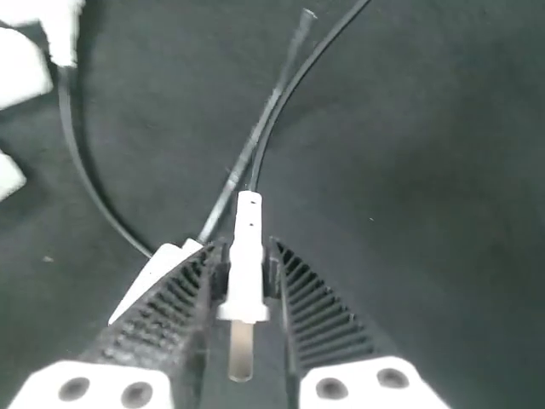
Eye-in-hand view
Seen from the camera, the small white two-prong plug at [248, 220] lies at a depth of 5.2 in.
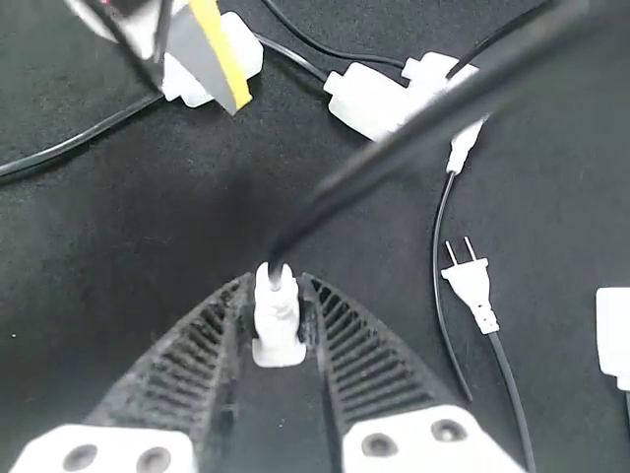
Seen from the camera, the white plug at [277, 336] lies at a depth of 4.9 in.
